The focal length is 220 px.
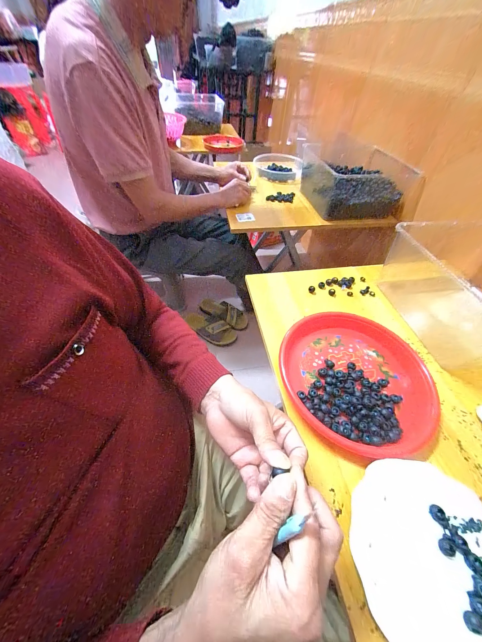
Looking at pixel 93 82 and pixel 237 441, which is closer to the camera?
pixel 237 441

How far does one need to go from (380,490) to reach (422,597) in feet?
0.30

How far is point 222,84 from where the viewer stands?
76.78 inches

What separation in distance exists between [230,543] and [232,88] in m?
2.68

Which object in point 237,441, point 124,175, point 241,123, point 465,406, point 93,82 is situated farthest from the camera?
point 241,123

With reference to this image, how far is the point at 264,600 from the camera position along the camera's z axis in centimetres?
14.4

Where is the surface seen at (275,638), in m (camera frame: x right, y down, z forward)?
(0.021, 0.191, 0.135)

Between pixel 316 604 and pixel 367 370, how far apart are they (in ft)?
1.10

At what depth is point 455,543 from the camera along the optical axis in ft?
0.86

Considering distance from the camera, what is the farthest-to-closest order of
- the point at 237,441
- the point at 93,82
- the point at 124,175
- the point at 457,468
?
the point at 124,175 > the point at 93,82 > the point at 457,468 > the point at 237,441

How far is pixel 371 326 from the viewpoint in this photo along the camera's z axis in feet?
1.46

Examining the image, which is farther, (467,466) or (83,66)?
(83,66)

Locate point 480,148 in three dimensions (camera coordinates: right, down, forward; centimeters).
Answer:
(62.1, -44.9, 58.4)

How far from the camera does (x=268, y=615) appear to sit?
5.48 inches

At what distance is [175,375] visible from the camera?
32.8cm

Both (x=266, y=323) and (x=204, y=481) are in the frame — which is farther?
(x=266, y=323)

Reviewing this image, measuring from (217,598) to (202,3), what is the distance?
292.9 centimetres

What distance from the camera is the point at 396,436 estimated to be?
331 millimetres

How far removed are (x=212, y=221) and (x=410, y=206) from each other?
729 mm

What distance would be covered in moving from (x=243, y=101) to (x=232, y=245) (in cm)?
174.9

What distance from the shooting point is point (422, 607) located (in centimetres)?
23.4

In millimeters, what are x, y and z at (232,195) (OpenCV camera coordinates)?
(-29, -429, 771)

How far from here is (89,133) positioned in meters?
0.49
